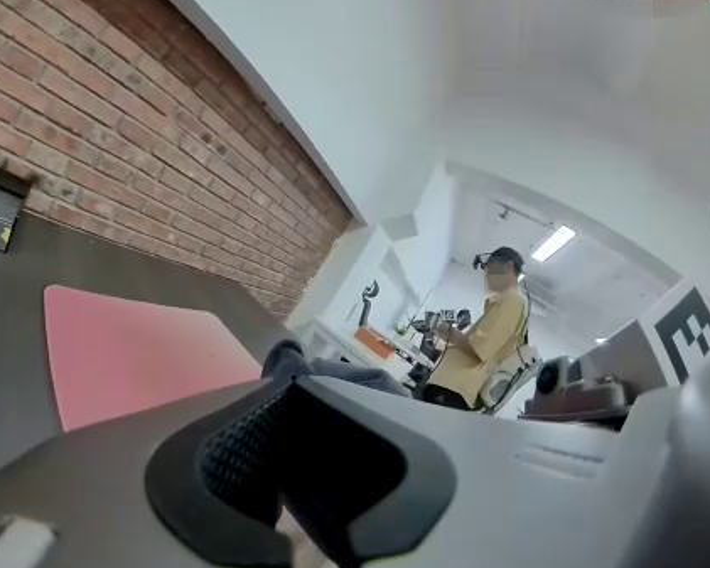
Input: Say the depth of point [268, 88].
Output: 0.604 m
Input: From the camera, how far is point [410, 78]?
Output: 1.194 m
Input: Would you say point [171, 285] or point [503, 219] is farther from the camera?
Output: Point [503, 219]
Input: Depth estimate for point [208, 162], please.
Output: 0.686 m
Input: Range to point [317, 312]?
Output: 1.639 m
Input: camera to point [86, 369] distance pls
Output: 0.214 m
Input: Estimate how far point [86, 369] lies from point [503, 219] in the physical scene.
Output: 4.407 m
